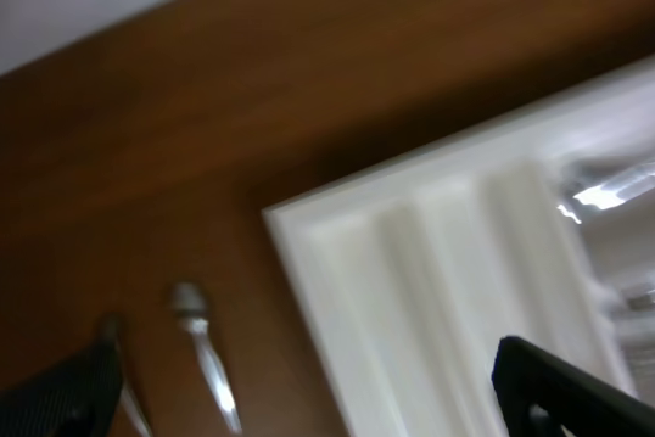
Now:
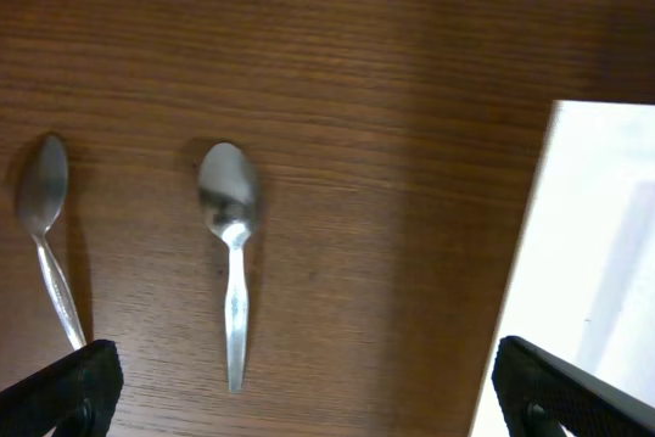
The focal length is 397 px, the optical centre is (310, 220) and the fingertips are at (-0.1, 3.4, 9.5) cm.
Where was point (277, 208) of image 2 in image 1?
[219, 306]
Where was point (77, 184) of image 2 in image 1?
[123, 334]
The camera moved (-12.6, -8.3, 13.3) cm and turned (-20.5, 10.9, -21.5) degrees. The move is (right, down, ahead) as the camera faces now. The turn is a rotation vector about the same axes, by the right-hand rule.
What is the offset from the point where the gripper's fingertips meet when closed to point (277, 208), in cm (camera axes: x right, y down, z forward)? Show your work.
In image 1: (219, 306)
Lens distortion: small
With the camera's turn undone = (219, 306) rotated by (20.5, -10.9, 21.5) degrees = (135, 109)
Disparity in x = 135 − 277 = -142 px
Pixels from centre = 135 − 310 = -175 px
Depth = (focal length × move right − pixels from centre × move ahead) ÷ disparity = (397 × (-12.6) − (-175) × 13.3) ÷ (-142) = (-5002.2 − (-2327.5)) ÷ (-142) = -2674.7 ÷ (-142) = 18.8 cm
Right of the camera = (x − centre x) × depth ÷ focal length = (277 − 310) × 18.8 ÷ 397 = -1.6 cm
Down from the camera = (y − centre y) × depth ÷ focal length = (208 − 220) × 18.8 ÷ 397 = -0.6 cm
Offset = (right, down, depth) − fingertips = (-1.6, -0.6, 18.8) − (-0.1, 3.4, 9.5) = (-1.5, -4.0, 9.3) cm
Between the fingers? no
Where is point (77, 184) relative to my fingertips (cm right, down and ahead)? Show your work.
In image 1: (123, 334)
Lens distortion: small
With the camera's turn undone = (123, 334) rotated by (20.5, -10.9, 21.5) degrees = (17, 96)
Disparity in y = 96 − 184 = -88 px
Pixels from centre = 96 − 220 = -124 px
Depth = (focal length × move down − pixels from centre × move ahead) ÷ disparity = (397 × (-8.3) − (-124) × 13.3) ÷ (-88) = (-3295.1 − (-1649.2)) ÷ (-88) = -1645.9 ÷ (-88) = 18.7 cm
Right of the camera ≈ -11.1 cm
Down from the camera ≈ -1.7 cm
Offset = (right, down, depth) − fingertips = (-11.1, -1.7, 18.7) − (-0.1, 3.4, 9.5) = (-11.0, -5.1, 9.2) cm
Between the fingers? no
